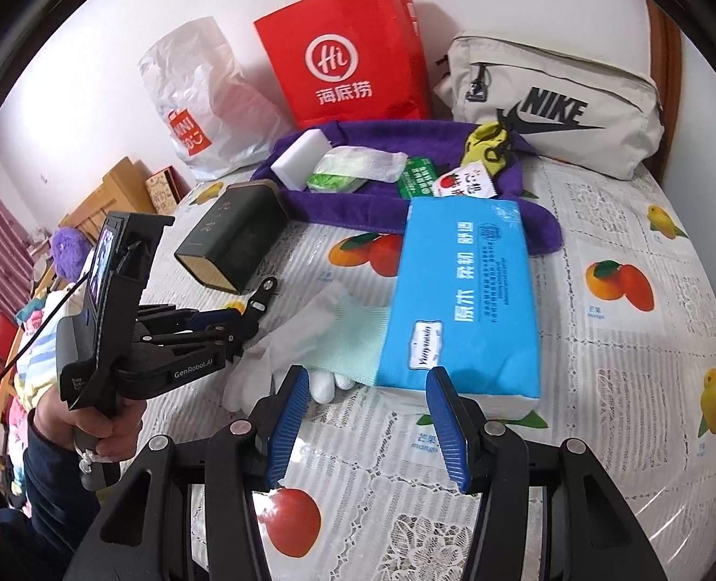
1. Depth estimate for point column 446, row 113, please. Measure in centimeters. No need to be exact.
43cm.
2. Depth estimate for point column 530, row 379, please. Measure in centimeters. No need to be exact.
12cm.
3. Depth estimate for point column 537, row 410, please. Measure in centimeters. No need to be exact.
15cm.
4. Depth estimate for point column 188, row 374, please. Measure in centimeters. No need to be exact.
16cm.
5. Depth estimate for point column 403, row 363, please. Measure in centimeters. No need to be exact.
14cm.
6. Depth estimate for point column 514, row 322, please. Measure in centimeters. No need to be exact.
14cm.
